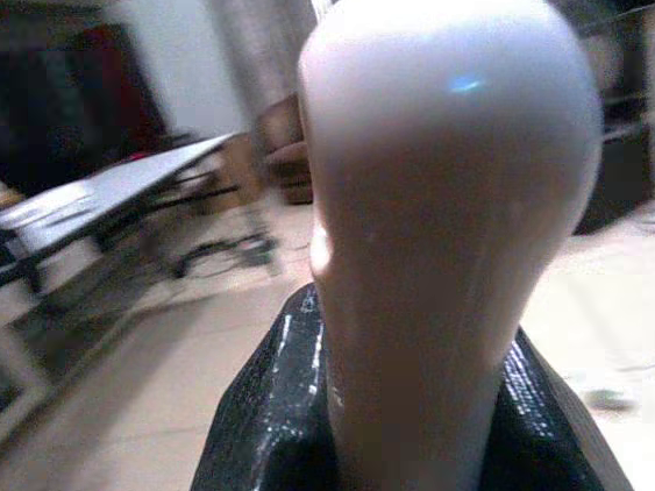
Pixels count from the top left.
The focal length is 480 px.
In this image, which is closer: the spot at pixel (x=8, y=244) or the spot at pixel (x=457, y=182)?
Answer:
the spot at pixel (x=457, y=182)
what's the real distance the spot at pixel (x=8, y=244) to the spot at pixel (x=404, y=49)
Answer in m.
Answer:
roughly 1.05 m
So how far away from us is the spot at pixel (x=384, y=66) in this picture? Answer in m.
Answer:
roughly 0.06 m
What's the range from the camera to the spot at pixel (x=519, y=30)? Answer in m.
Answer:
roughly 0.06 m
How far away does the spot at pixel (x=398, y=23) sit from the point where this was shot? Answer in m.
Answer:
roughly 0.06 m
